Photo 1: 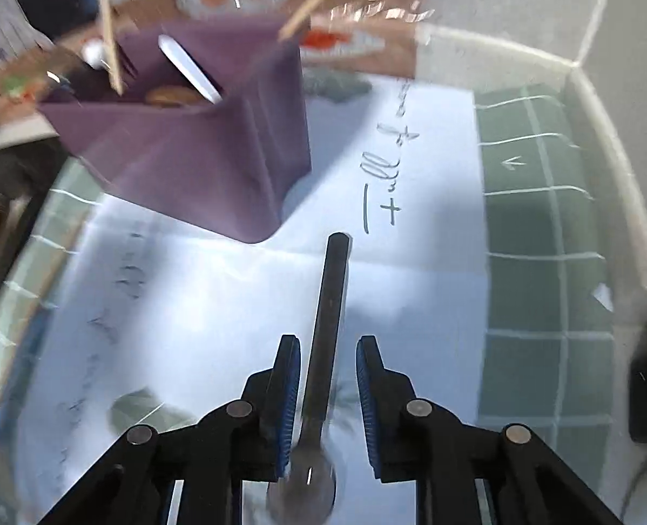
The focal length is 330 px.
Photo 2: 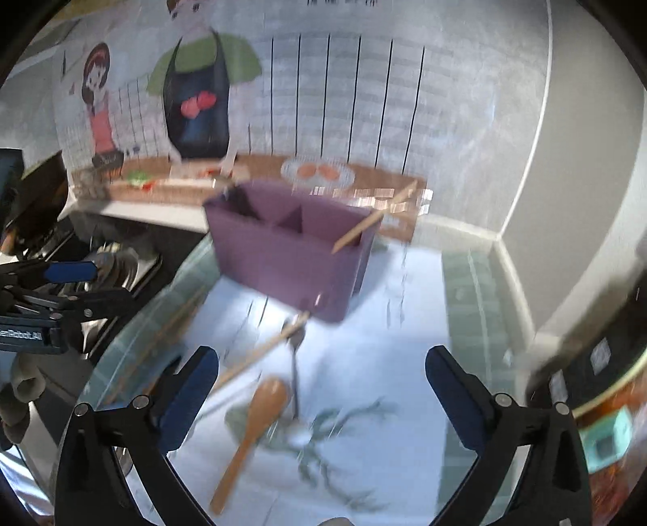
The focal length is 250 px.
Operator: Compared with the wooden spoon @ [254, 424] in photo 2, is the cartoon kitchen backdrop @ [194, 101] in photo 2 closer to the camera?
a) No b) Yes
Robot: a
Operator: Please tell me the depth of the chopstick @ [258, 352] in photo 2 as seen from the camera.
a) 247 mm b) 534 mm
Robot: a
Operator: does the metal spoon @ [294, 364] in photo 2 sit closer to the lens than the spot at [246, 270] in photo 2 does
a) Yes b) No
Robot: a
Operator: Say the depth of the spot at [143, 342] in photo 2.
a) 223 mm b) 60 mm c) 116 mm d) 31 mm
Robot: a
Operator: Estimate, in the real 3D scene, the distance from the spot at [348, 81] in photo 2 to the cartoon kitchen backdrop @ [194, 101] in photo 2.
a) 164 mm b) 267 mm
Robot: b
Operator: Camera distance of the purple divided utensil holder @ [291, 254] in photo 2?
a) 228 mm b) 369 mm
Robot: a
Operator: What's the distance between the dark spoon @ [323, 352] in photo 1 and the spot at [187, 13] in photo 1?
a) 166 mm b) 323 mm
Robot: b
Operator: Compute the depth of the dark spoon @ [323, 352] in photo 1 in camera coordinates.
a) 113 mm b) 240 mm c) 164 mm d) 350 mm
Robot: c
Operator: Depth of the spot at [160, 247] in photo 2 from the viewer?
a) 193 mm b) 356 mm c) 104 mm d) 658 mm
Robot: b
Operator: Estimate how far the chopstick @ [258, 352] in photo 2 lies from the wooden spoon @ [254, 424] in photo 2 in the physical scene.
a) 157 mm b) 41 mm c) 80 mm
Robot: c
